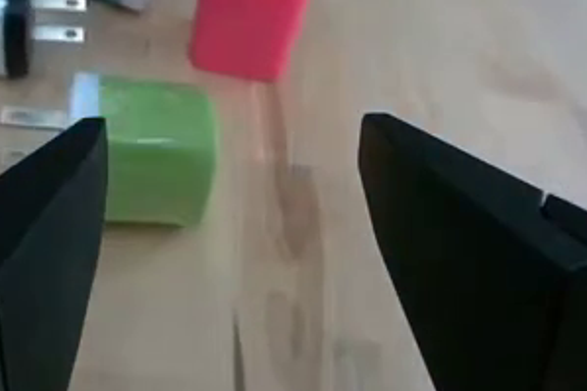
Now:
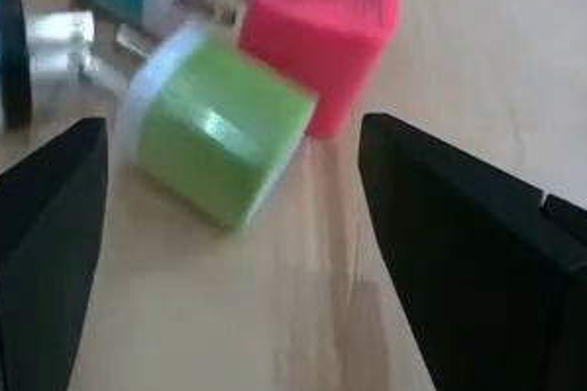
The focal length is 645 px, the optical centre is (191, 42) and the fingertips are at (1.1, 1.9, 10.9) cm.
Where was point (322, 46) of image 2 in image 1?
out of view
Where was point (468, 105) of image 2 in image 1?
[382, 57]
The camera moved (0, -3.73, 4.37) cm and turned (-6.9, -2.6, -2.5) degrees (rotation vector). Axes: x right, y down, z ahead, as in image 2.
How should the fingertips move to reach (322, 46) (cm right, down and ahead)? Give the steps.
Match in image 1: out of view, so can't triangulate
Estimated depth ≈ 14.3 cm
Right of the camera = (x − centre x) × depth / focal length = (322 − 191) × 14.3 / 645 = 2.9 cm
Down from the camera = (y − centre y) × depth / focal length = (46 − 42) × 14.3 / 645 = 0.1 cm
From the fingertips = (right, down, depth) − fingertips = (2.9, 0.1, 14.3) − (1.1, 1.9, 10.9) = (1.8, -1.8, 3.4) cm
Is that point where the fingertips would close? no
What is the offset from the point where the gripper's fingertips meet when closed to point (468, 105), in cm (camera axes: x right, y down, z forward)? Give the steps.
Match in image 1: (382, 57)
Lens distortion: small
Without the rotation = (382, 57) rotated by (6.9, 2.6, 2.5) degrees = (416, -12)
Disparity in y = -12 − 105 = -117 px
Pixels from centre = -12 − 42 = -54 px
Depth = (focal length × move down − pixels from centre × move ahead) / disparity = (645 × (-3.73) − (-54) × 4.37) / (-117) = (-2405.85 − (-235.98)) / (-117) = -2169.87 / (-117) = 18.5 cm
Right of the camera = (x − centre x) × depth / focal length = (468 − 191) × 18.5 / 645 = 7.9 cm
Down from the camera = (y − centre y) × depth / focal length = (105 − 42) × 18.5 / 645 = 1.8 cm
From the fingertips = (right, down, depth) − fingertips = (7.9, 1.8, 18.5) − (1.1, 1.9, 10.9) = (6.8, -0.1, 7.6) cm
Is that point where the fingertips would close? no
